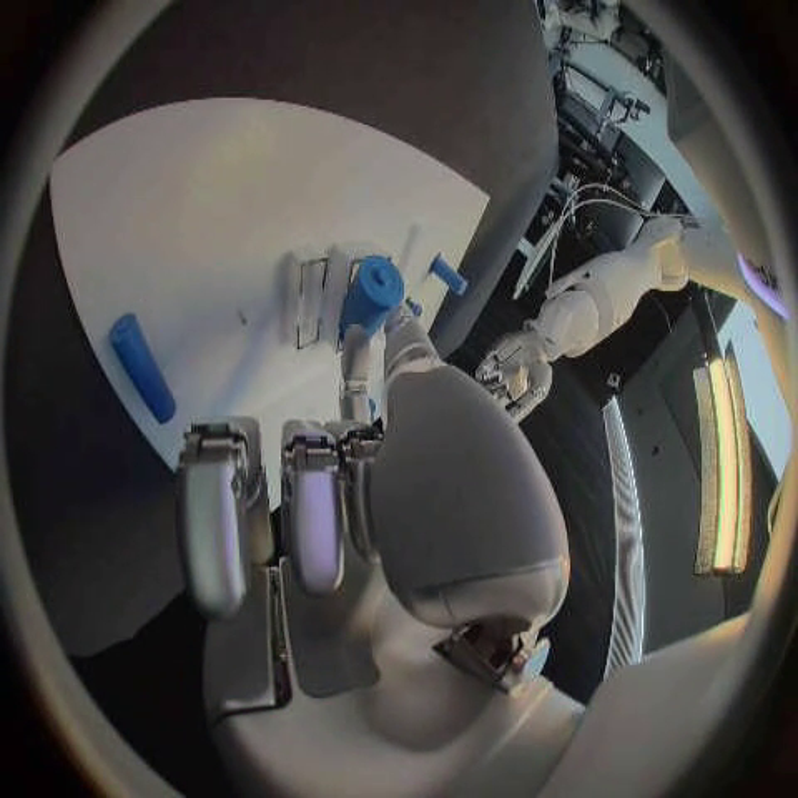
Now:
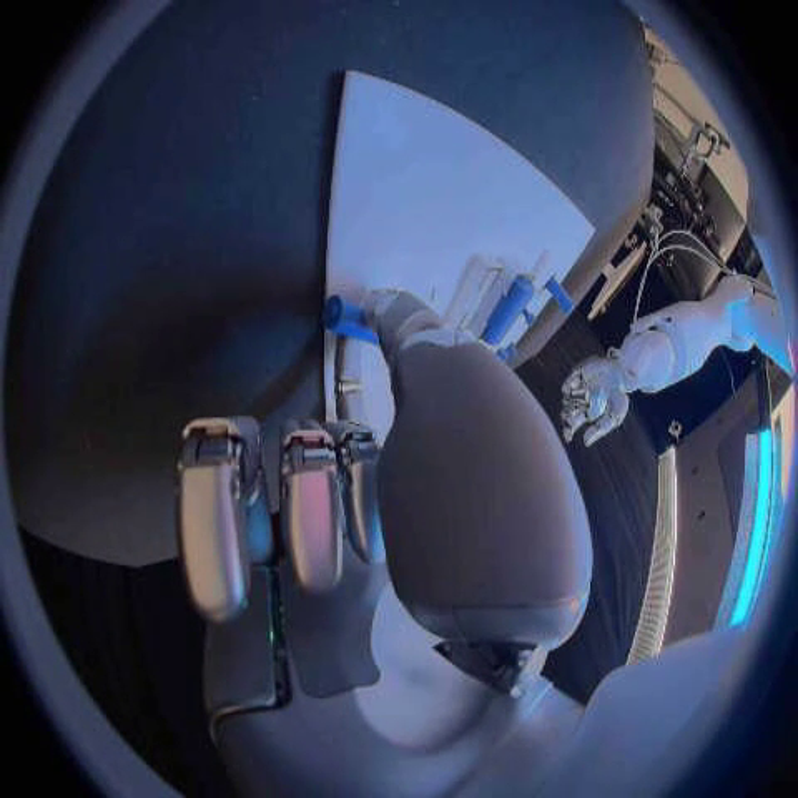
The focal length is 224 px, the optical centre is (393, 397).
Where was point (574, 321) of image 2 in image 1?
[494, 305]
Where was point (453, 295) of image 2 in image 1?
[275, 307]
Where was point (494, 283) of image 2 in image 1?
[325, 276]
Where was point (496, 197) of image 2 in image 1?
[287, 168]
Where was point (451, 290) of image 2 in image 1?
[268, 302]
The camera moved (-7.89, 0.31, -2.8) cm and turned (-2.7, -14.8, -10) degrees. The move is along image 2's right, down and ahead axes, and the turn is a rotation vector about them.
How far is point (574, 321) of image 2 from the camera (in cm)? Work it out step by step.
Same point in image 1: (494, 305)
Lens distortion: too large to triangulate
Estimated depth ~ 153.1 cm
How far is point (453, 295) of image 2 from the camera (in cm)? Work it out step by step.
Same point in image 1: (275, 307)
Lens distortion: too large to triangulate
Estimated depth ~ 16.8 cm
